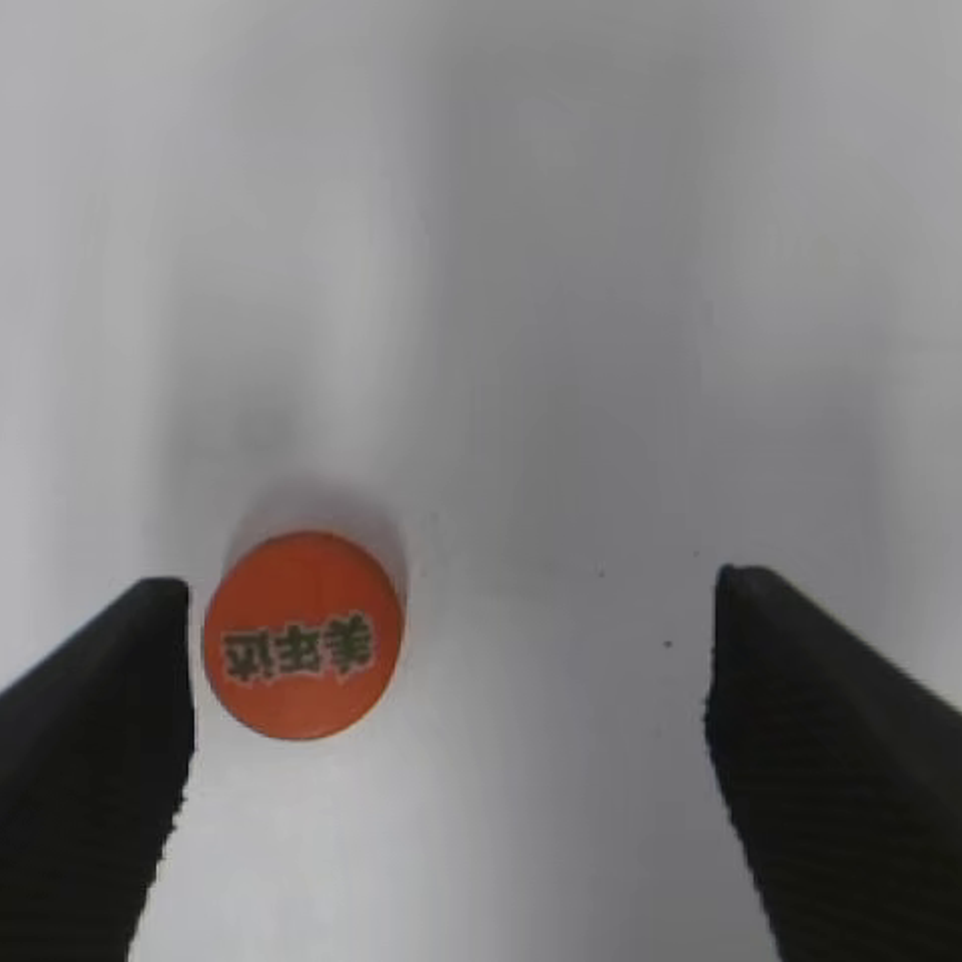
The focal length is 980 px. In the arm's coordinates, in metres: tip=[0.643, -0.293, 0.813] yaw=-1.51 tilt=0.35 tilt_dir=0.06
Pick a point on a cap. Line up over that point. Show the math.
Cap: at (303, 634)
Going straight down, the gripper lands at: (451, 595)
Gap right in the image ~ -0.021 m
Gap up in the image ~ -0.002 m
Image right, in the arm's axes = (cos(yaw), sin(yaw)) = (cos(-1.51), sin(-1.51)) = (0.061, -0.998)
Image up, in the arm's axes = (-sin(yaw), cos(yaw)) = (0.998, 0.061)
Move = gap right * image right + gap up * image up = -0.021 * (0.061, -0.998) + (-0.002) * (0.998, 0.061) = (-0.003, 0.021) m
Target = tip + move = (0.643, -0.293) + (-0.003, 0.021) = (0.640, -0.272) m
Distance to move = sqrt((-0.003)**2 + 0.021**2) = 0.021 m
Lined up before the move (within 0.02 m)? 0.021 >= 0.02, so no
